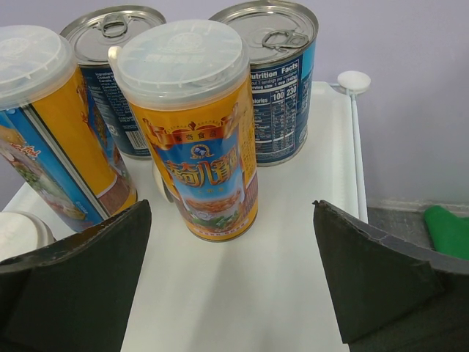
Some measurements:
Determine whether the tall colourful can @ (x=181, y=73) is narrower than 4.7 centimetres.
Answer:
no
The tall colourful can @ (x=181, y=73) — real length?
Answer:
15 centimetres
